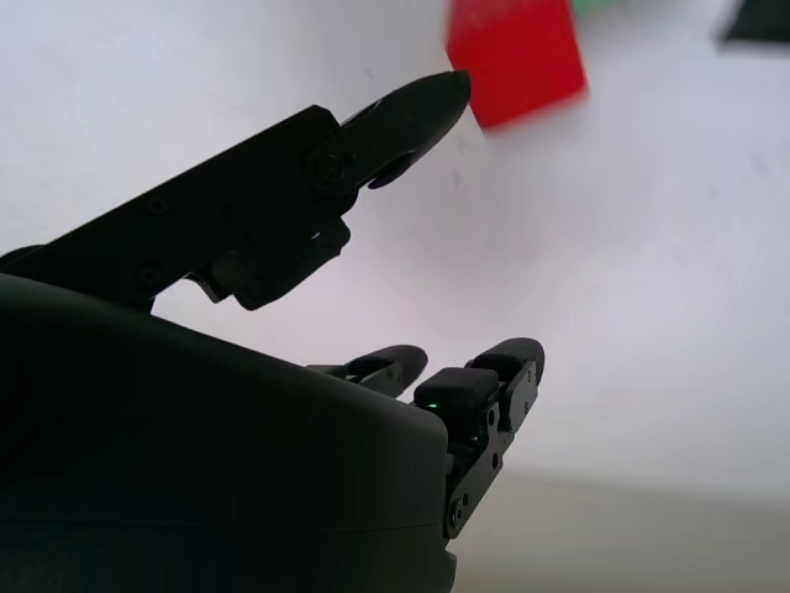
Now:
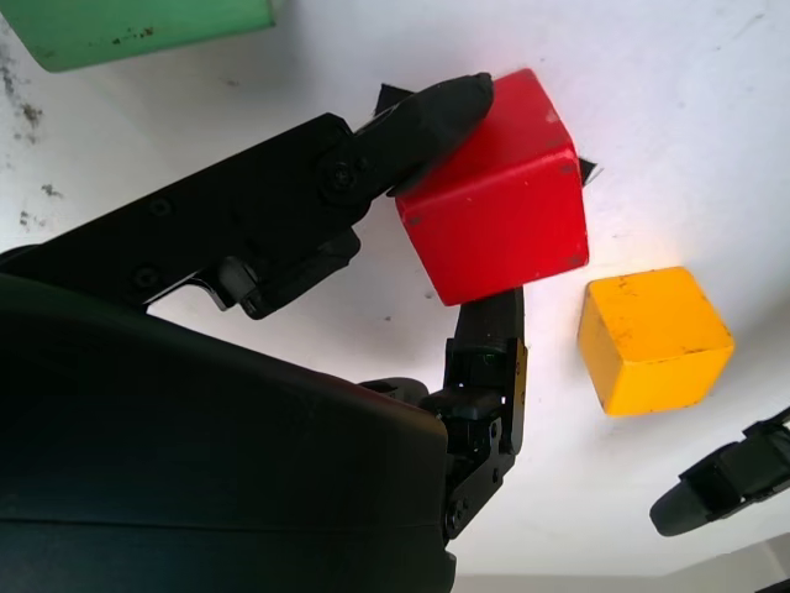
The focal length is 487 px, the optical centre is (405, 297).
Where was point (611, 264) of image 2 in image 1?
out of view
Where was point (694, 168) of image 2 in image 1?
out of view
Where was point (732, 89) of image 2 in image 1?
out of view
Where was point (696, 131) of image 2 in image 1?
out of view
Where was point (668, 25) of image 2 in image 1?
out of view
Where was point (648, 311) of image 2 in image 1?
out of view
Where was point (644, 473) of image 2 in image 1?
out of view
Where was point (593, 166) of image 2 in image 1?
out of view
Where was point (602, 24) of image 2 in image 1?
out of view
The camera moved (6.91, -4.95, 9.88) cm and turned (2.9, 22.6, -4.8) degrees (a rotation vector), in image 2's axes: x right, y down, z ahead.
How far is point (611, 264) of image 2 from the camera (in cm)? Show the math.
Match in image 1: out of view, so can't triangulate
Depth ≈ 22.5 cm
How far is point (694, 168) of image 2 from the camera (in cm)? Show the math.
Match in image 1: out of view, so can't triangulate
Depth ≈ 18.6 cm
